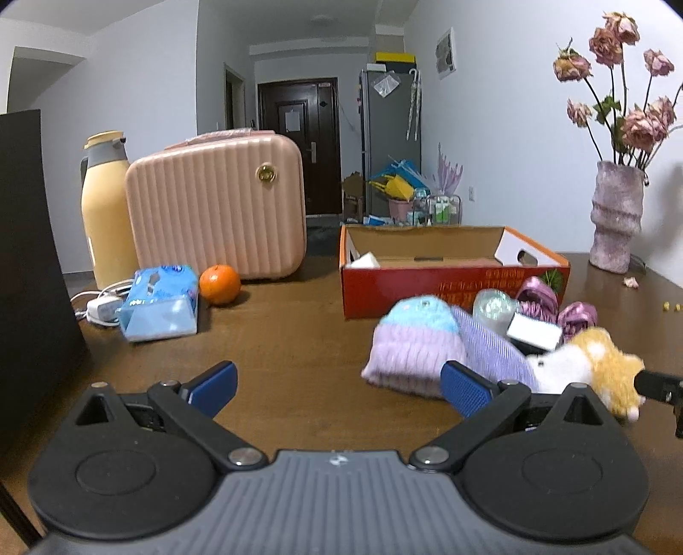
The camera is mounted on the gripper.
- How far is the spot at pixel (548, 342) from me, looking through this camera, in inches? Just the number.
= 9.6
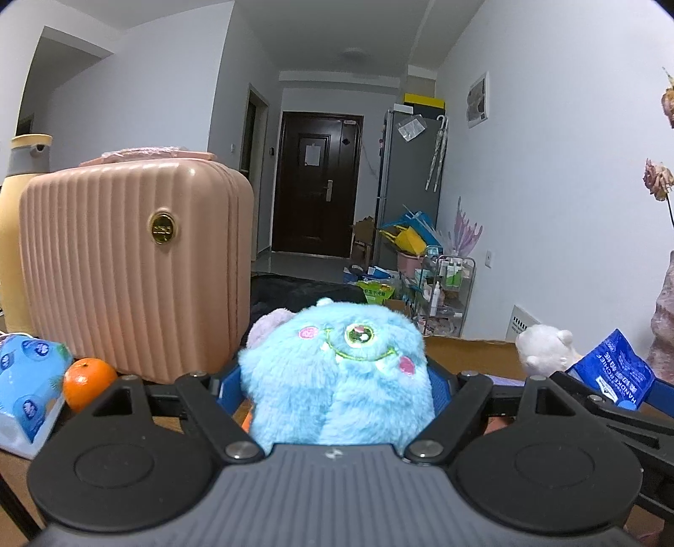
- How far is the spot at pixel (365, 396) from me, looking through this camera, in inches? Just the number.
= 4.2
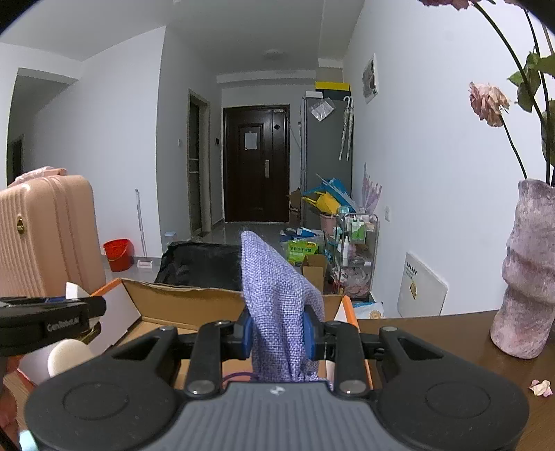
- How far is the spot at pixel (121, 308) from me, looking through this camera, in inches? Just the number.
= 12.6
